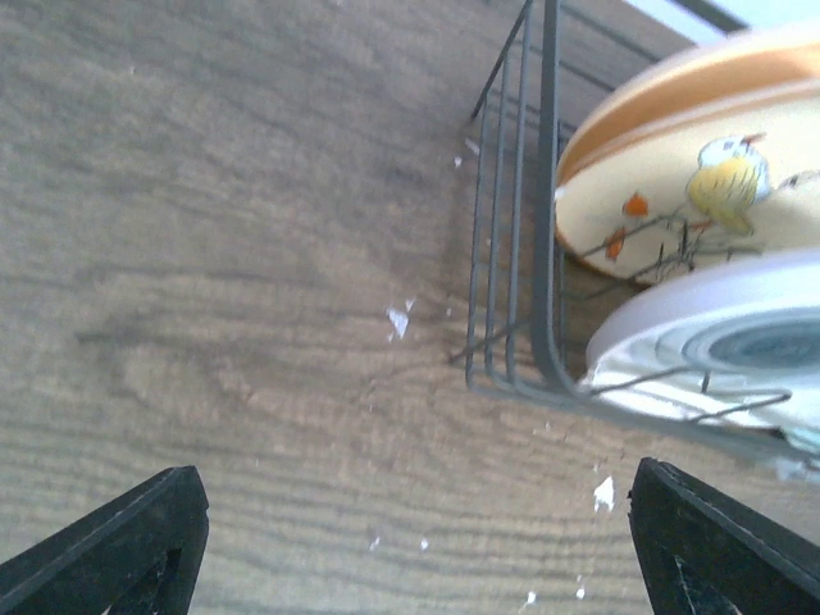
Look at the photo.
How much reach is still needed along the approach axis to get level with the cream plate @ (x=718, y=346)? Round it. Say it as you would aloud.
Answer:
Thirteen centimetres
Am I, at my fingertips, closer than 10 centimetres to the orange plate @ (x=679, y=180)? Reply YES or NO.
Answer:
NO
Lateral offset, tool tip to the cream plate @ (x=718, y=346)? Round it. Say it as you would aloud.
Answer:
Fourteen centimetres right
